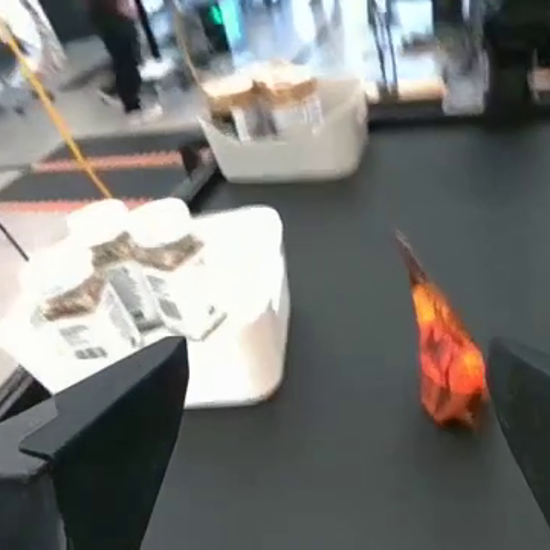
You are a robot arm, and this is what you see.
If this image were shown on a transparent display and viewed from its back, is the white lid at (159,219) to the right or left of the red-orange sachet at (451,359)?

Right.

If a line-scan sensor read this frame column by column starting from the left edge, which would it capture first, the red-orange sachet at (451,359) or the white lid?

The white lid.

If you index the photo as a matrix with rows counted from the top, does the red-orange sachet at (451,359) sit in a later row than the white lid?

Yes.

Using top-left origin pixel coordinates, which of the white lid or the red-orange sachet at (451,359) has the minimum vertical coordinate?

The white lid.

